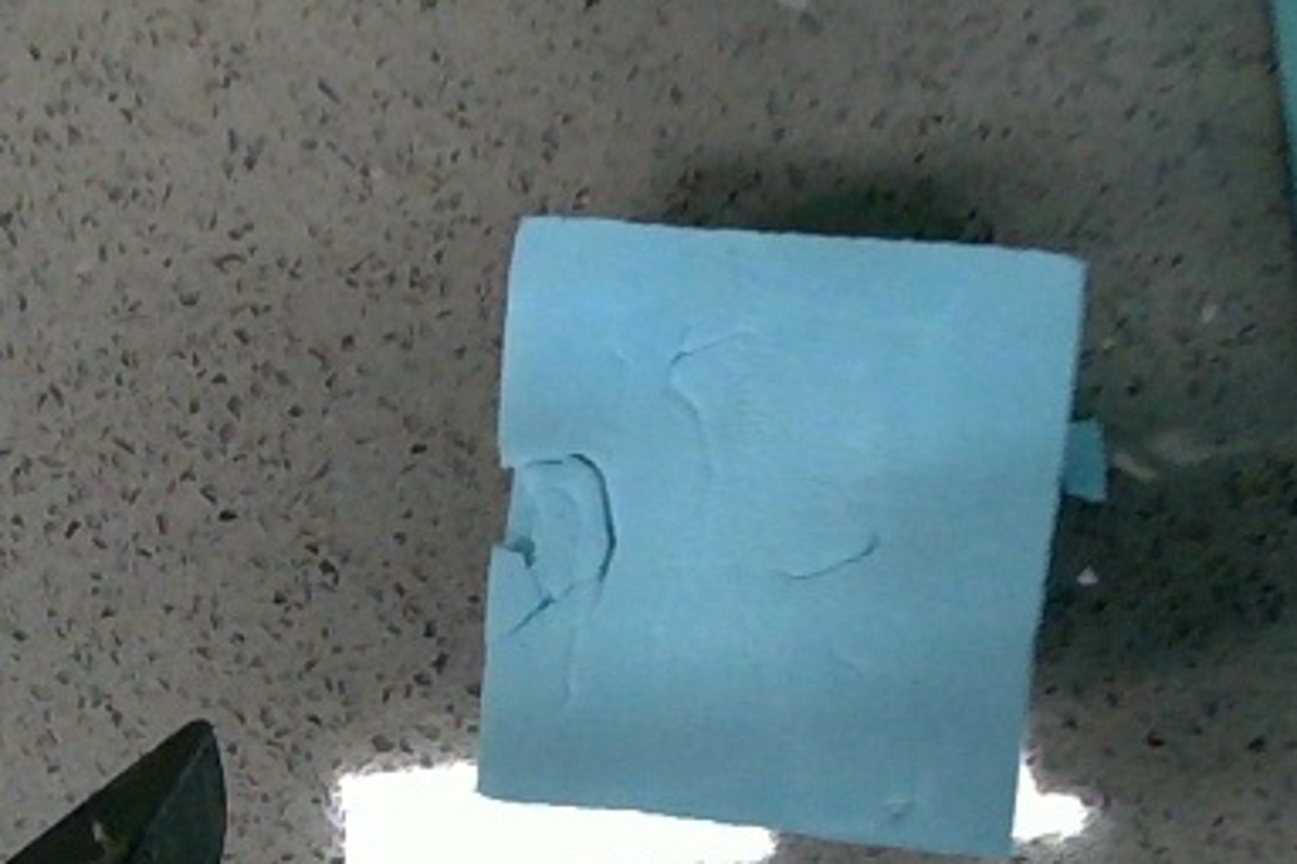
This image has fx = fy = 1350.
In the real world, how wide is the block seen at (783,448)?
Best guess: 5.3 cm.

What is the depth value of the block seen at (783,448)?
The depth is 13.4 cm.

